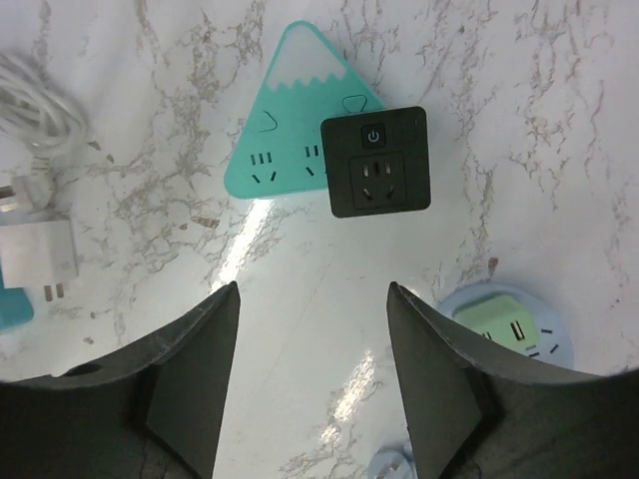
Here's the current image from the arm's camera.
Operator: To end up at the black cube adapter at (x=375, y=152), should the pale green plug at (x=500, y=318) be nudged left or right?
Robot: left
Operator: In this photo, which way must the pale green plug at (x=500, y=318) travel vertically to reach the black cube adapter at (x=375, y=152): up or down?
Robot: up
Operator: In this wrist-camera shot, is the pale green plug at (x=500, y=318) to the right or the left of the teal triangular power strip at (x=312, y=85)?
Robot: right
